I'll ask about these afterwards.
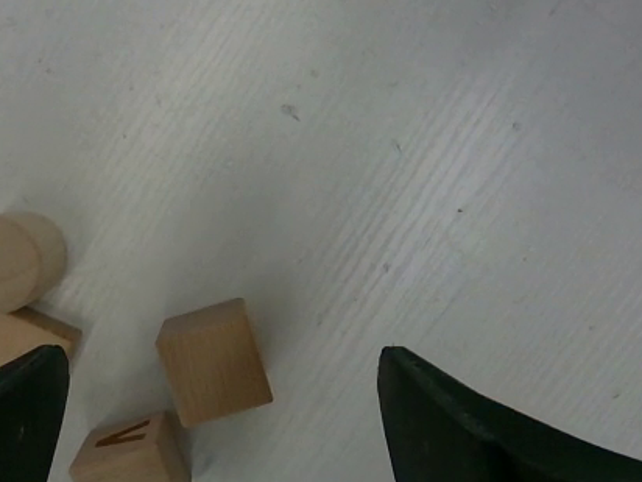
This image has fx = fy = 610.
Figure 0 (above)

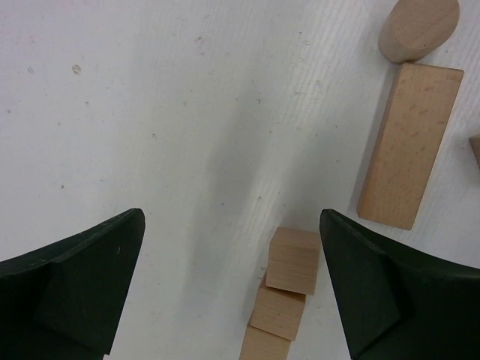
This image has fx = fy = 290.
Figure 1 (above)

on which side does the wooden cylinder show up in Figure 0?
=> left
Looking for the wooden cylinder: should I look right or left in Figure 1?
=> right
